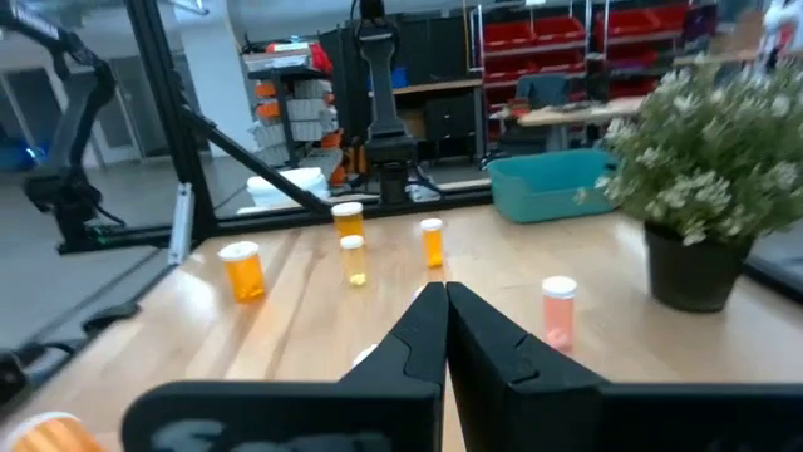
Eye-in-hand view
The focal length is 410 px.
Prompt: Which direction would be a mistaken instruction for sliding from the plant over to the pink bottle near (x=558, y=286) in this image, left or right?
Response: right

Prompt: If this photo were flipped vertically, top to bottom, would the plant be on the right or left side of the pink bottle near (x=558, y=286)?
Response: right

